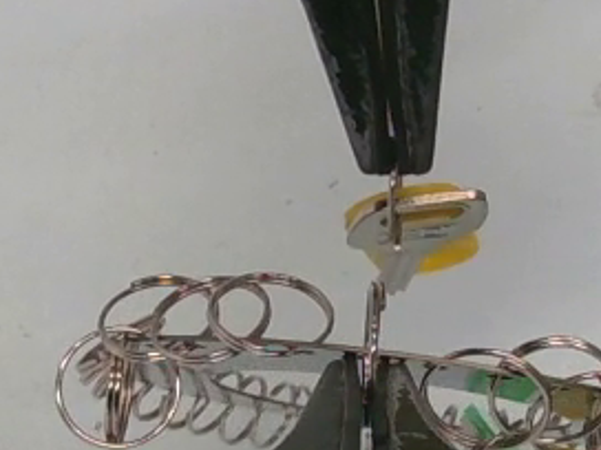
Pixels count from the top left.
**What's the distance to the surface at (520, 199) from the camera position?**
approx. 355 mm

**depth from camera for the surface at (511, 78)**
approx. 372 mm

**Depth reading at the surface at (180, 126)?**
approx. 413 mm

**What depth would a depth sensor at the camera report for the surface at (557, 323)?**
approx. 336 mm

**Work out how far the surface at (378, 371) is from the camera's viewpoint.**
approx. 134 mm

**distance from camera to the surface at (191, 252)?**
approx. 392 mm

**How far does the camera sit from the surface at (526, 144)?**
approx. 361 mm

**how far is the surface at (191, 252) from the surface at (511, 78) in real life**
approx. 161 mm

